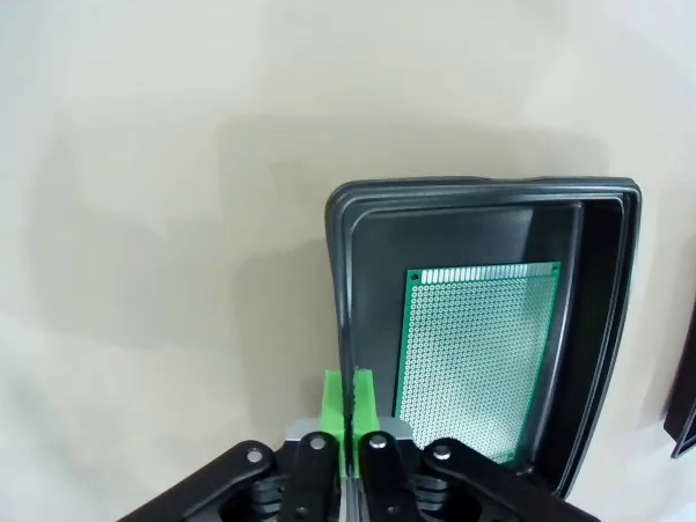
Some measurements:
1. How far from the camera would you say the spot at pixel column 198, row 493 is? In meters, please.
0.084
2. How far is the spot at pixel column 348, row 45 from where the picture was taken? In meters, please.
0.146
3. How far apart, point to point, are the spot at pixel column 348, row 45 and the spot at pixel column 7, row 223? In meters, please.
0.163
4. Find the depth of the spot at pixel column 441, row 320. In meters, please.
0.158
